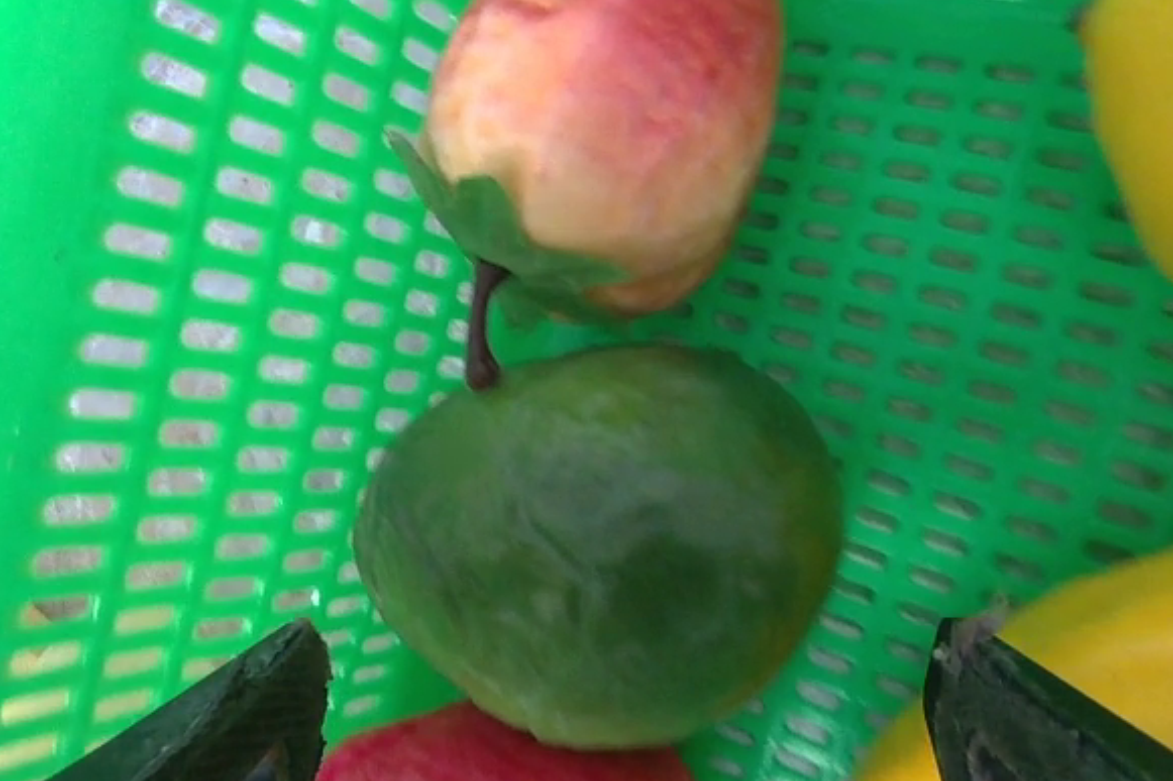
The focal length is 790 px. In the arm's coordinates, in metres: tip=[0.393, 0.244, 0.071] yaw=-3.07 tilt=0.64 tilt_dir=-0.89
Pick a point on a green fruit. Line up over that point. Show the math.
Green fruit: at (602, 537)
Going straight down, the gripper lands at: (646, 650)
Gap right in the image ≈ -0.005 m
Gap up in the image ≈ 0.013 m
Image right, in the arm's axes = (cos(yaw), sin(yaw)) = (cos(-3.07), sin(-3.07)) = (-0.997, -0.072)
Image up, in the arm's axes = (-sin(yaw), cos(yaw)) = (0.072, -0.997)
Move = gap right · image right + gap up · image up = -0.005 · (-0.997, -0.072) + 0.013 · (0.072, -0.997) = (0.006, -0.013) m
New position = tip + move = (0.393, 0.244) + (0.006, -0.013) = (0.399, 0.231) m
Length of the move = √(0.006² + (-0.013)²) = 0.014 m
Lined up before moving (within 0.02 m)? 0.014 < 0.02, so yes
